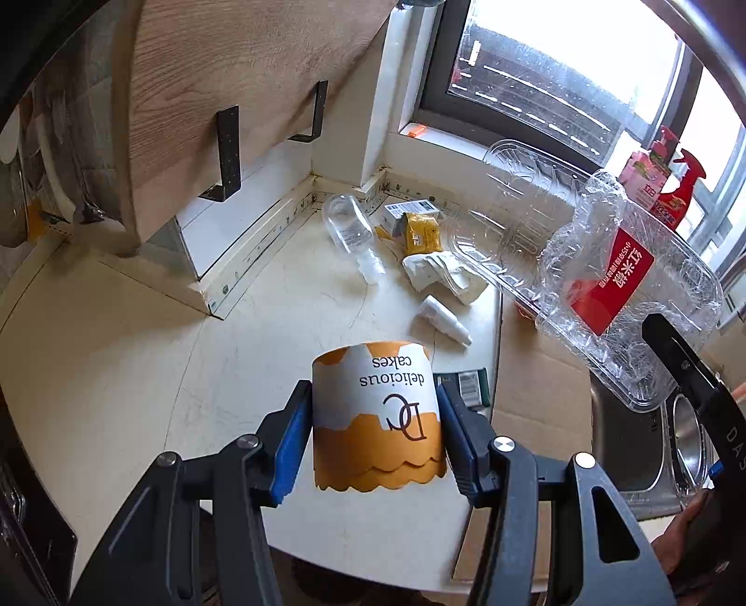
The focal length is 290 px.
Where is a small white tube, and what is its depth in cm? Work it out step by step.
Pixel: (442, 320)
Endpoints: (422, 302), (471, 344)
Apparent span = sqrt((471 - 422)**2 + (344 - 302)**2) = 65 px
Actual span ~ 7.5 cm
Distance from the camera = focal length * actual span / apparent span = 290 * 7.5 / 65 = 33.5 cm
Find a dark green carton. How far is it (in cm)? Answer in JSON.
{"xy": [469, 387], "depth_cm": 24.2}
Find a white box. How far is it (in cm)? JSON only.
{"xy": [408, 209], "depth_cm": 40.4}
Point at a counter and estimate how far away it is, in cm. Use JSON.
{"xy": [139, 373], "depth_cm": 23.3}
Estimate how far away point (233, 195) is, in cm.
26.8
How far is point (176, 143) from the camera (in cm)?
12.2
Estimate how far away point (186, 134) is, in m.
0.12
